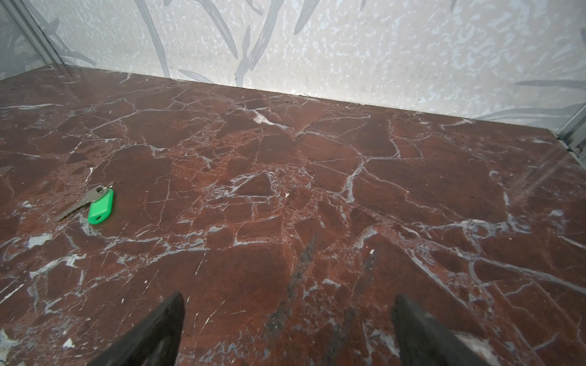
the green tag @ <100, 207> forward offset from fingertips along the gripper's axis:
5.2in
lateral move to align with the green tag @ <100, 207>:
left: 7.9in
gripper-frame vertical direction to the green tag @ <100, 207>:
down
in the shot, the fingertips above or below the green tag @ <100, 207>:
below
